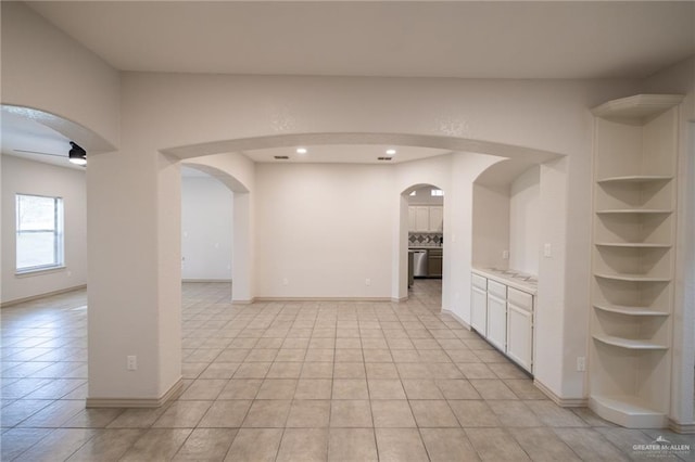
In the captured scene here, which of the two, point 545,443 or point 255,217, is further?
point 255,217

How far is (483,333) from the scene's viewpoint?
433 cm

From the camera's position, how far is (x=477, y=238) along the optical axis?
4.80m

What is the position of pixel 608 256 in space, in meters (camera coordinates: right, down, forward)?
(2.35, 0.23, 2.79)

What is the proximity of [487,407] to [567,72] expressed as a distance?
3.02m

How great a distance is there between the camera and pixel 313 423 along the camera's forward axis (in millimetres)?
2541

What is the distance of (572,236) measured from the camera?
2.80m

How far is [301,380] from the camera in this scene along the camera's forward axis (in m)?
3.25

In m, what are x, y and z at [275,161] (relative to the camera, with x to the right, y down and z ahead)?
(-1.46, -1.42, 6.30)

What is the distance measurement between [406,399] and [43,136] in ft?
20.1

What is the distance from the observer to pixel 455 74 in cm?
271

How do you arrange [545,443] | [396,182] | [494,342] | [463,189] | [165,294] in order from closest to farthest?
[545,443], [165,294], [494,342], [463,189], [396,182]

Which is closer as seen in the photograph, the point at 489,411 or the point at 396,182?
the point at 489,411

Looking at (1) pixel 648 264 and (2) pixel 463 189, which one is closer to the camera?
(1) pixel 648 264

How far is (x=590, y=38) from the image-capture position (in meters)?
2.17

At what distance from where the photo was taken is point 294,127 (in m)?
2.78

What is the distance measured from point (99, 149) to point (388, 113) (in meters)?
2.53

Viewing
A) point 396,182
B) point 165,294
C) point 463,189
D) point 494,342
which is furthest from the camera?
point 396,182

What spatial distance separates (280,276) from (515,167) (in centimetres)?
475

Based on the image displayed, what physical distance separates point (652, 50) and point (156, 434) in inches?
187

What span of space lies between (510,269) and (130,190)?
4.89 metres

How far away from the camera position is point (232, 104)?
2.77 metres

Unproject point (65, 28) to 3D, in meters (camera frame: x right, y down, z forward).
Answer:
(-1.90, -1.37, 2.10)
